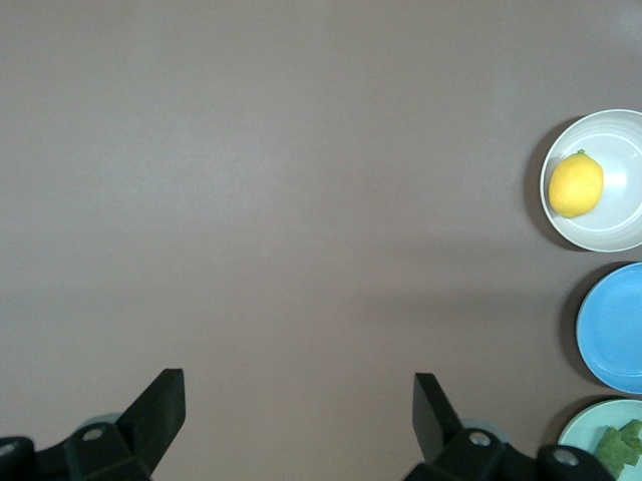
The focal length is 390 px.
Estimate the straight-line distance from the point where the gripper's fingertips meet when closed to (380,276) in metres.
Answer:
0.431

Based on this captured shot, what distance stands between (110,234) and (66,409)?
0.291 metres

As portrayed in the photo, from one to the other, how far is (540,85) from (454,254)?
0.270m

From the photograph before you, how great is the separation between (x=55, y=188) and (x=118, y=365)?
287 millimetres

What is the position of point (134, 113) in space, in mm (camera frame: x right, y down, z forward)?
(-278, -193, 568)

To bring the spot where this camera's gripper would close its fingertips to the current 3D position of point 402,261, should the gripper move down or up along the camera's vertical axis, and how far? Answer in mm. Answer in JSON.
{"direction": "up", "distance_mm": 38}

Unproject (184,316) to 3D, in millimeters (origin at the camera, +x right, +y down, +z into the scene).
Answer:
(-215, 110, 596)

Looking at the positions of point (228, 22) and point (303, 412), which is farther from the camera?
point (303, 412)

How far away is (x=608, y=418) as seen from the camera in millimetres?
592

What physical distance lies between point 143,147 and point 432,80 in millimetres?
433

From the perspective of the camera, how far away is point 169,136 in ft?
1.872

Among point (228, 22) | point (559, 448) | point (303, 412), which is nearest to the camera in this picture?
point (559, 448)

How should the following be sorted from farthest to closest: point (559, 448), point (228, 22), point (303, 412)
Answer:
1. point (303, 412)
2. point (228, 22)
3. point (559, 448)

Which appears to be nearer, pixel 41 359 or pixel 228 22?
pixel 228 22

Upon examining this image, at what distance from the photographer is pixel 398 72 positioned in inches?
21.87

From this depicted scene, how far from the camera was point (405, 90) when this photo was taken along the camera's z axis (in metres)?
0.558

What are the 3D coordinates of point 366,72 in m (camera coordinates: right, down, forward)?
(0.061, -0.248, 0.556)

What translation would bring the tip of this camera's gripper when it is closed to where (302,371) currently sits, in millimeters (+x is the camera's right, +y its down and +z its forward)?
(-23, 133, 436)

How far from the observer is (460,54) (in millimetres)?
551

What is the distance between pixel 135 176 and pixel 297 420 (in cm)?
44.8

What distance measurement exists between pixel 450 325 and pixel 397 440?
0.201 meters

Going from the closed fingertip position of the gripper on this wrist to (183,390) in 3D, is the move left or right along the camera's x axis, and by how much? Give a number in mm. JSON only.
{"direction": "left", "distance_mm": 45}

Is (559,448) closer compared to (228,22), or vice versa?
(559,448)

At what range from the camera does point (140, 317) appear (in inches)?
23.52

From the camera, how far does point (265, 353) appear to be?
599mm

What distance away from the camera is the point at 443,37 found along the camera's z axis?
54.9 centimetres

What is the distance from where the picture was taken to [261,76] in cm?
56.0
